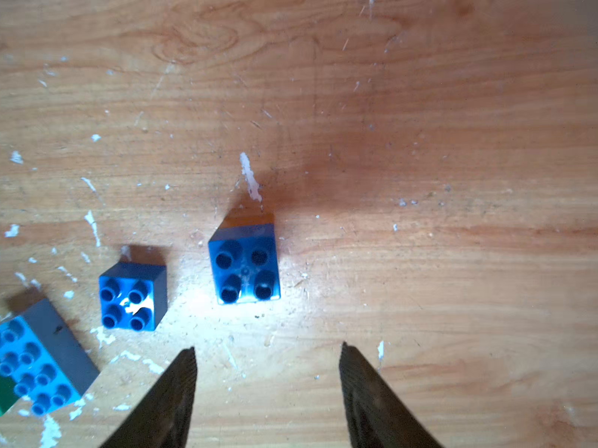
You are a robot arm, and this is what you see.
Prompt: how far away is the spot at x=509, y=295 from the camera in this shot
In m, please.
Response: 0.182m.

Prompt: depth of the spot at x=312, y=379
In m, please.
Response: 0.184m.

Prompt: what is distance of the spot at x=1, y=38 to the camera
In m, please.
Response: 0.113m.

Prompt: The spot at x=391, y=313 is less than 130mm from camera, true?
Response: No.

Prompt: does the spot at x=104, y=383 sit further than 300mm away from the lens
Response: No.

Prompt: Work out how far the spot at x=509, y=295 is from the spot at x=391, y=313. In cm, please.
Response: 7.6cm.

